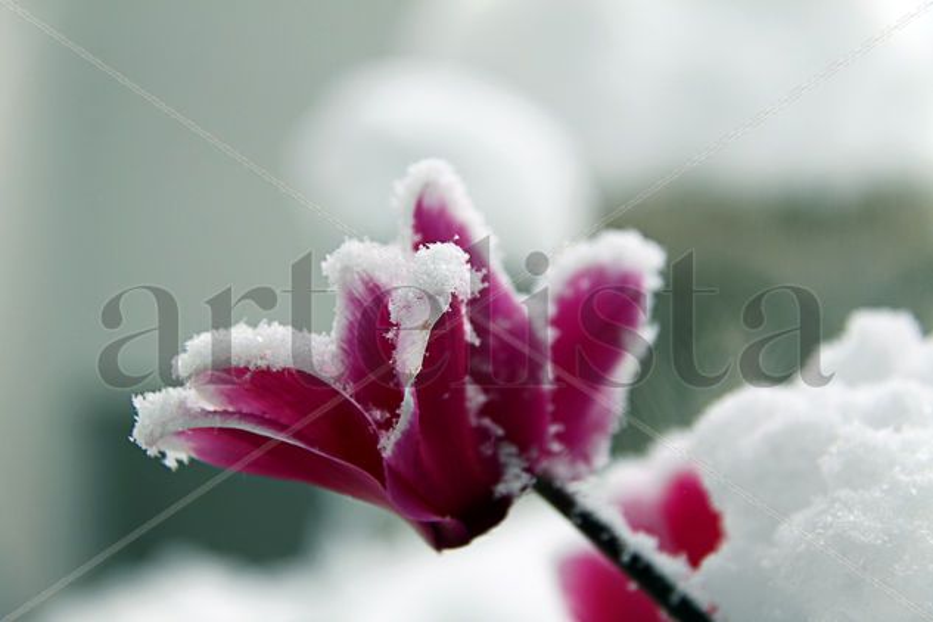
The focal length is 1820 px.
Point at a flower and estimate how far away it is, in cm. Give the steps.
Location: (425, 373)
Edge pixels: (133, 435), (646, 320)
Size in the image = √((646 − 133)² + (435 − 320)²) = 526 px
Real size ≈ 6.0 cm
Depth = focal length × real size / size in the image = 1820 × 6.0 / 526 = 20.8 cm
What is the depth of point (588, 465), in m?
0.217
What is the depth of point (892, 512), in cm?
19.7
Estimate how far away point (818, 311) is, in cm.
29.7
